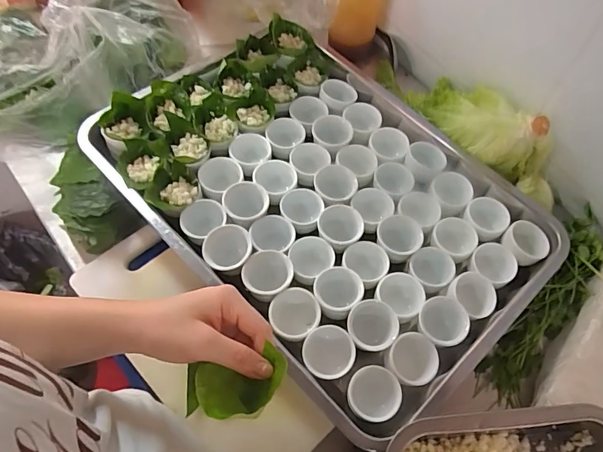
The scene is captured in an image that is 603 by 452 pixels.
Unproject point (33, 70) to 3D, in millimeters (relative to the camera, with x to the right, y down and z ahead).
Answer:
(-290, -168, 513)

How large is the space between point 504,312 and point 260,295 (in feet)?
0.807

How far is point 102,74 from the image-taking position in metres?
0.552

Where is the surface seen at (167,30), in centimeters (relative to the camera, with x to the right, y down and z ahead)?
(-16.8, -24.6, 59.0)

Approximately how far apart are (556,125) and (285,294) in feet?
1.267

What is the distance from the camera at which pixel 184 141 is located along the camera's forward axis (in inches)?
20.83

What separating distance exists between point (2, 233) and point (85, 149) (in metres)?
0.636

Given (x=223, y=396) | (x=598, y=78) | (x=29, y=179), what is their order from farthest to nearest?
(x=29, y=179)
(x=598, y=78)
(x=223, y=396)

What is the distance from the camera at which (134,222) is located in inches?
19.84

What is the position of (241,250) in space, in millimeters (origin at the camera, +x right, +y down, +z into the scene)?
(-63, 28, 475)

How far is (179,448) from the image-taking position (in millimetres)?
347

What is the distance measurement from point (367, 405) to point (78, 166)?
1.519 feet

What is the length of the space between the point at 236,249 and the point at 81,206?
0.187m

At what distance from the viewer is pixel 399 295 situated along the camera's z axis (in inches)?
18.66

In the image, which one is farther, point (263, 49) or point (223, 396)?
point (263, 49)

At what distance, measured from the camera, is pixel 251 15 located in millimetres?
702

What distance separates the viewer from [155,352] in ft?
1.086

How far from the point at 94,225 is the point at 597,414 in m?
0.516

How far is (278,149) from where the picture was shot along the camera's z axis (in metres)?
0.550

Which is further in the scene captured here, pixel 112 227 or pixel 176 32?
pixel 176 32

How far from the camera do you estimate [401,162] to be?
1.798 ft

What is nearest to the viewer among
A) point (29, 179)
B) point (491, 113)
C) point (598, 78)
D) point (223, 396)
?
point (223, 396)

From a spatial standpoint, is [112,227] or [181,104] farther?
[181,104]
